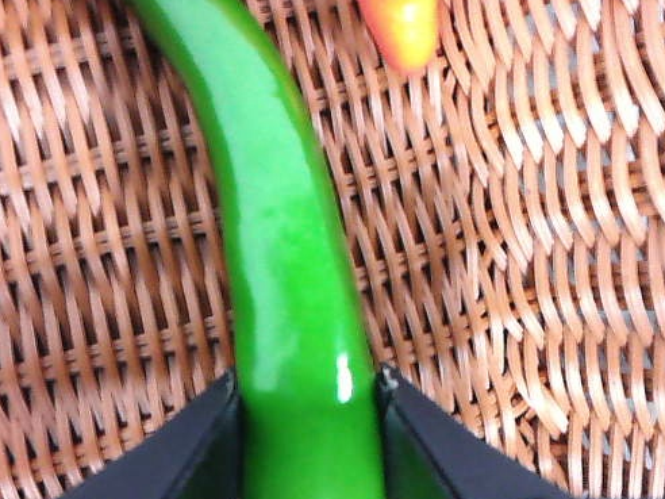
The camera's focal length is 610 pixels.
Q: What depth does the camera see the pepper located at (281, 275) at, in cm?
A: 11.3 cm from the camera.
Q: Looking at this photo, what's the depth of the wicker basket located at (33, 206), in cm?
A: The depth is 14.2 cm.
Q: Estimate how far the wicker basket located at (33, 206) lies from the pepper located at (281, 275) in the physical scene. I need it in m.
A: Around 0.069 m.
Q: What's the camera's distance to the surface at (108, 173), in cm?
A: Depth: 14.2 cm.
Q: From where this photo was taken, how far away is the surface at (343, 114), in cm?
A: About 15.0 cm from the camera.
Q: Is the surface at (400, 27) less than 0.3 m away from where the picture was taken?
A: Yes
